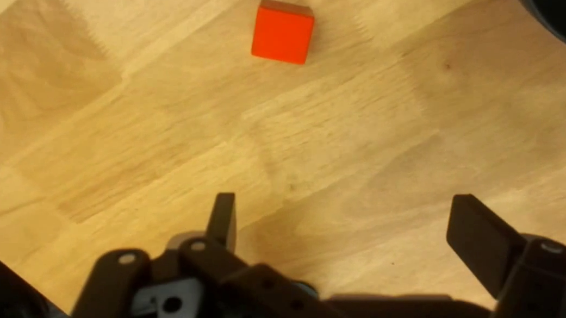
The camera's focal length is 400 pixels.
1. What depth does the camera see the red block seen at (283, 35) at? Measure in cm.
23.3 cm.
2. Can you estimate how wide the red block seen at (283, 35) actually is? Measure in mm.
I'd put it at 34 mm.
